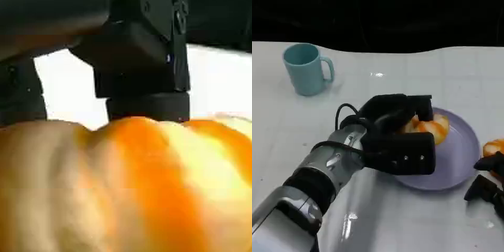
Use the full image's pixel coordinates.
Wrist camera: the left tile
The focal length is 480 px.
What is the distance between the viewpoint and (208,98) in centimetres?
42.0

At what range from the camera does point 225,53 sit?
0.518 metres

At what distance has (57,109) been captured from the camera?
1.168 feet

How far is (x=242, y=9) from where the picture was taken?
72.2 centimetres

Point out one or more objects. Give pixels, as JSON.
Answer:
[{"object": "bread", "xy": [124, 203]}]

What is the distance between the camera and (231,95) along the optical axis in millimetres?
436

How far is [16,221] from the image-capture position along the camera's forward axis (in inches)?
3.70
